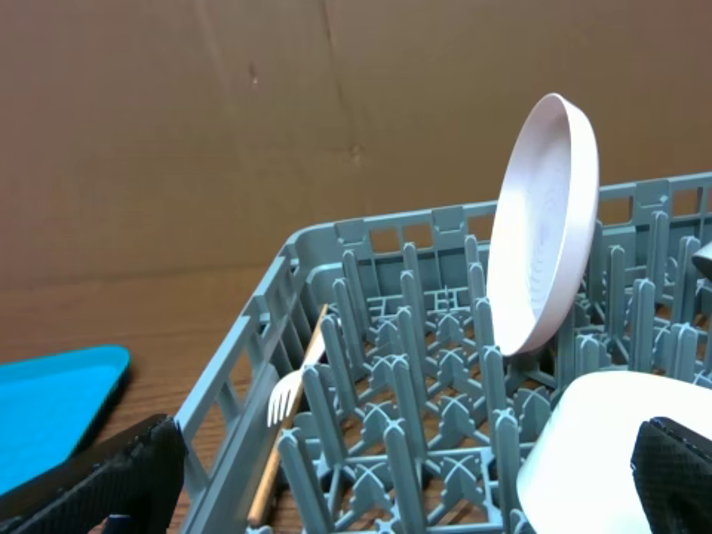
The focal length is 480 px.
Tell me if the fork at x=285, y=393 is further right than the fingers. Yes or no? no
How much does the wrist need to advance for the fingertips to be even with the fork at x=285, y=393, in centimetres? Looks like 18.4 cm.
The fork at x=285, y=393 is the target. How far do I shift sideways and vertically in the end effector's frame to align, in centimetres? Shift 8.3 cm left and 14.0 cm down.
